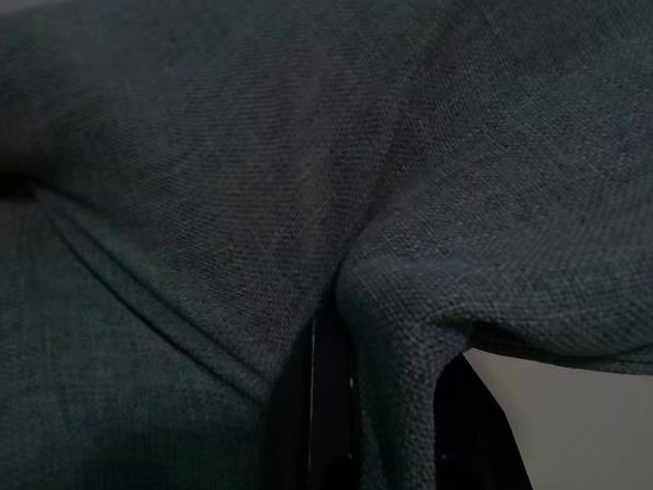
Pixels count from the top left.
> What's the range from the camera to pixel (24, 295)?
10.8 cm.
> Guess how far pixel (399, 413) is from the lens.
6.6 cm.
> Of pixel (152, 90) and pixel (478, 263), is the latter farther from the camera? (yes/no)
No.
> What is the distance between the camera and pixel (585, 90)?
8.9 cm.
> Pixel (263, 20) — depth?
10.5 cm.
